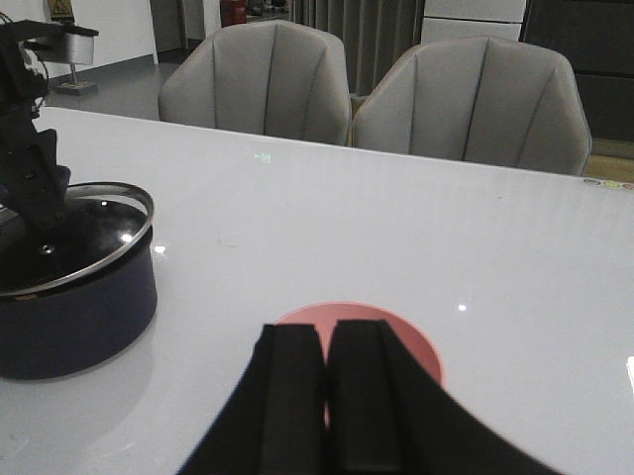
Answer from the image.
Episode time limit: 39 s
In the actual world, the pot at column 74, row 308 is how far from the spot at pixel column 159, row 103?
91 cm
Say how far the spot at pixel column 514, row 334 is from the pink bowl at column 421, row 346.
14 cm
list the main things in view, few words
Lidded pot, pink dish, white table, grey chairs, black grippers
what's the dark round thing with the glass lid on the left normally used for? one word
Cooking
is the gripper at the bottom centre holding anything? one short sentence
No, I can't see anything held between its fingers.
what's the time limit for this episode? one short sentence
The time limit is 39 seconds.
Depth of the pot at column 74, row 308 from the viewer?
37 cm
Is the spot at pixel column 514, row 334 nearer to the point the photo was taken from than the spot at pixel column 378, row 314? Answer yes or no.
no
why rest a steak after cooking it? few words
So it keeps its juices
